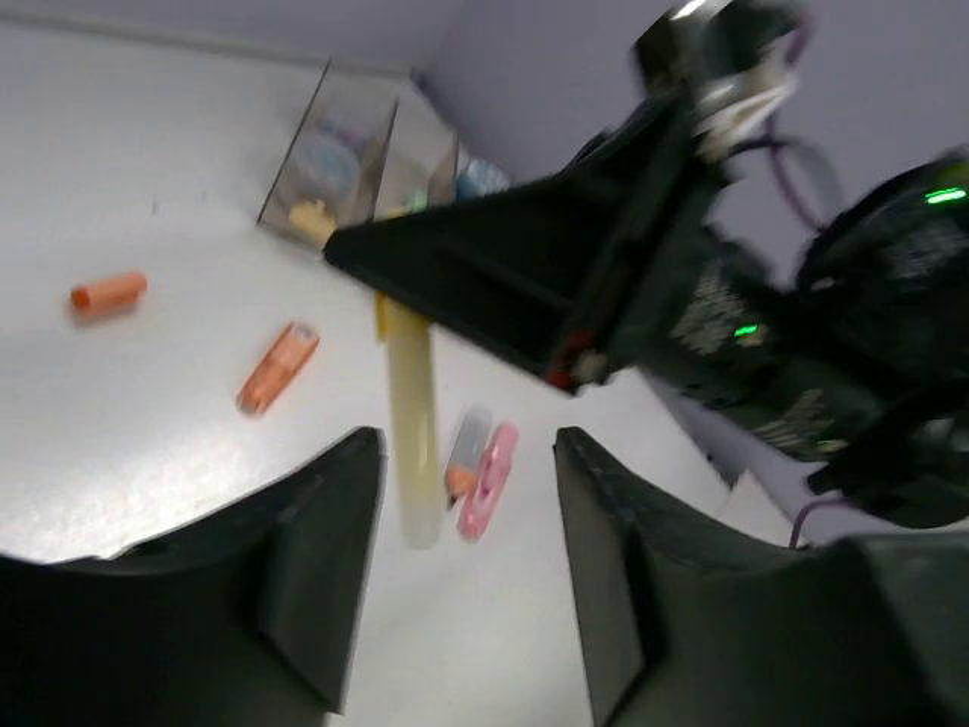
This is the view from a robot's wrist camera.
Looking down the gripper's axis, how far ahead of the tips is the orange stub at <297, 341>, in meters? About 0.210 meters.
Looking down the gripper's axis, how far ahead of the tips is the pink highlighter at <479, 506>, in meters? About 0.126 meters.
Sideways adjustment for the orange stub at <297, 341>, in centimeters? Left by 13.4 centimeters.
